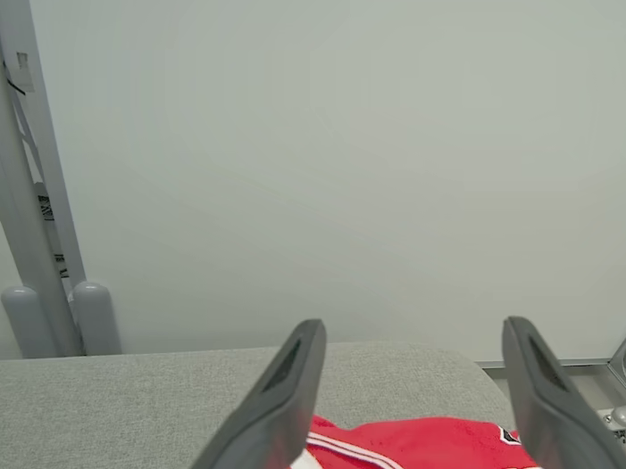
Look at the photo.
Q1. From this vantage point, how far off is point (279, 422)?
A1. 0.082 m

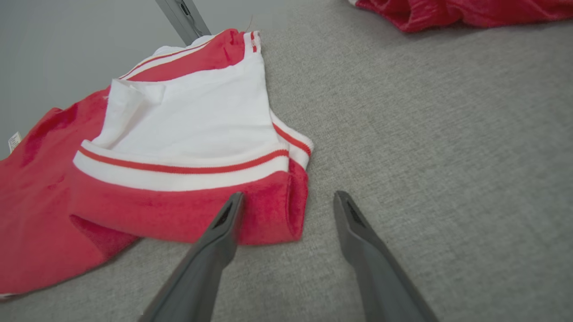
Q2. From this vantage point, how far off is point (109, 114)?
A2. 0.150 m

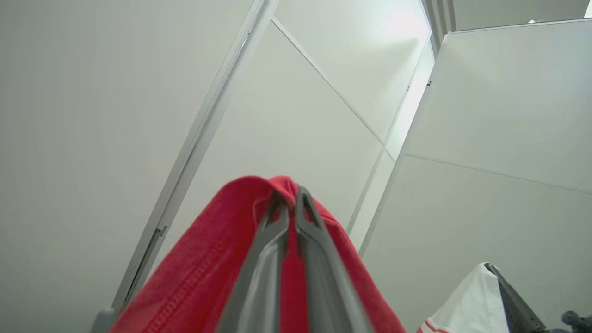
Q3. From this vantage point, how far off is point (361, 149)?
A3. 1.180 m

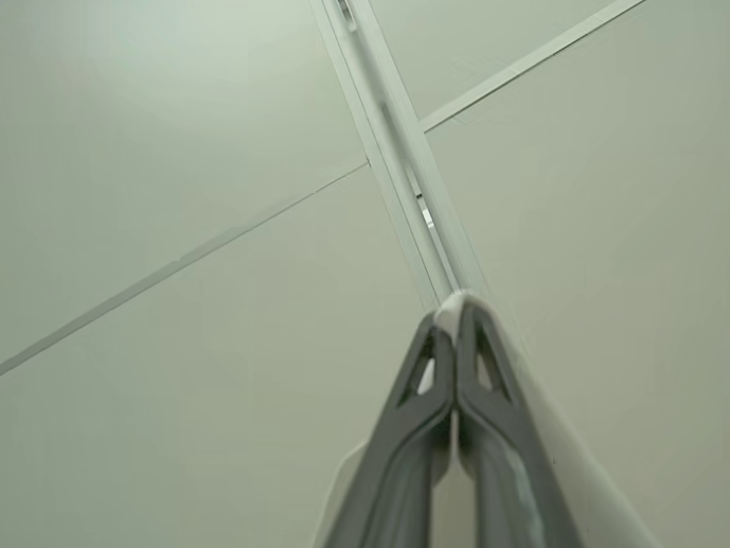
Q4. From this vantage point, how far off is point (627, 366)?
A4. 0.412 m

